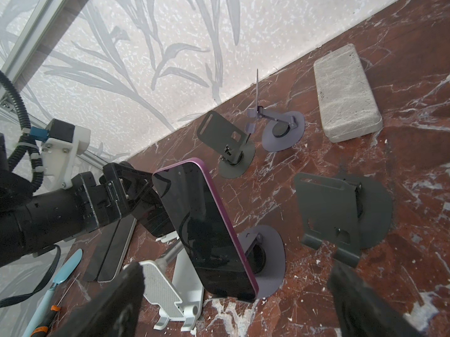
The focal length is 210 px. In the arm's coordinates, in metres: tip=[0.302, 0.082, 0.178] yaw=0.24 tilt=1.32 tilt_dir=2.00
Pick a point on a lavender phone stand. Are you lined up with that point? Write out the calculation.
Lavender phone stand: at (269, 254)
Going straight down, the gripper lands at: (345, 328)
Error right in the picture ≈ -0.065 m
Error up in the picture ≈ 0.074 m
Picture right, in the arm's axes = (cos(yaw), sin(yaw)) = (cos(0.24), sin(0.24)) = (0.971, 0.238)
Picture up, in the arm's axes = (-sin(yaw), cos(yaw)) = (-0.238, 0.971)
Move = error right × picture right + error up × picture up = -0.065 × (0.971, 0.238) + 0.074 × (-0.238, 0.971) = (-0.081, 0.056) m
Goal = tip + move = (0.302, 0.082) + (-0.081, 0.056) = (0.221, 0.138) m
Length of the move = √((-0.081)² + 0.056²) = 0.098 m
Lined up (within 0.02 m)? 0.098 ≥ 0.02, so no
